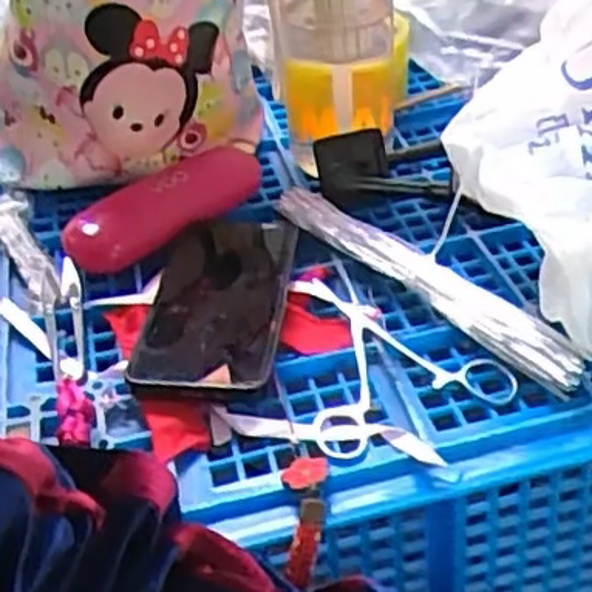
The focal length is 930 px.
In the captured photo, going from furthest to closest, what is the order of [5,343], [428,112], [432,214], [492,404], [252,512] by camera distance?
1. [428,112]
2. [432,214]
3. [5,343]
4. [492,404]
5. [252,512]

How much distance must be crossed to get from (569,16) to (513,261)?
0.16 m

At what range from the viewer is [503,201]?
48.9 cm

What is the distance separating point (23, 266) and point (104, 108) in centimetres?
11.6

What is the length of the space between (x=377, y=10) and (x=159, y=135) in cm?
18.1

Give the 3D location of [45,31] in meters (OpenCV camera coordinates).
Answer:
(-0.159, -0.168, 0.584)

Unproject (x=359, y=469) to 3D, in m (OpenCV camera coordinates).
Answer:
(0.031, 0.086, 0.464)

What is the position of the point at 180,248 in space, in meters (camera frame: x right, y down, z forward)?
(-0.087, -0.036, 0.696)

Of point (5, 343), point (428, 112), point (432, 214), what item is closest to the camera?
point (5, 343)

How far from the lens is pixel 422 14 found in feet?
2.33

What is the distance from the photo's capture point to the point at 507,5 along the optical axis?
2.136 feet

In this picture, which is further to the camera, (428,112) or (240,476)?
(428,112)

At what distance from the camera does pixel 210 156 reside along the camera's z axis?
25.19 inches

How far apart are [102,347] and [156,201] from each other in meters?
0.10

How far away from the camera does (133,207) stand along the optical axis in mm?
610

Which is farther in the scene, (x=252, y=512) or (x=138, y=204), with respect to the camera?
(x=138, y=204)

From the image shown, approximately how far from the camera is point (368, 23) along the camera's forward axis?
25.83 inches

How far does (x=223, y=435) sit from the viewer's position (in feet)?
1.62

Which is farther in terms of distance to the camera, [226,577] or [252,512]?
[252,512]

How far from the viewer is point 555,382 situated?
489mm

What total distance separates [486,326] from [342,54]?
0.828 feet

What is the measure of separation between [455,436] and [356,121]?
0.27 metres

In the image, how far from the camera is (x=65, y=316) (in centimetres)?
56.3
